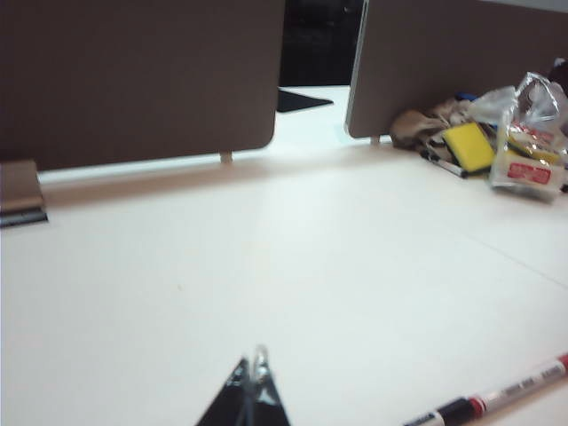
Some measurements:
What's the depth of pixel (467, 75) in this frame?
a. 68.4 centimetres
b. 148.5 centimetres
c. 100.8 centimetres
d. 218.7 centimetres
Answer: c.
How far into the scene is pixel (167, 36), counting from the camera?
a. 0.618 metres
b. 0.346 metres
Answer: a.
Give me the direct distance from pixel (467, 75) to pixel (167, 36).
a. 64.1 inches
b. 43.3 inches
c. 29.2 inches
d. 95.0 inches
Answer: c.
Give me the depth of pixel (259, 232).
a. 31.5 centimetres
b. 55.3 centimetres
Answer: b.
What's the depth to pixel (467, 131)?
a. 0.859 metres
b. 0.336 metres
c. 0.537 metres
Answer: a.
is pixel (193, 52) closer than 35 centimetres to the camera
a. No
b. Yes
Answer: a.
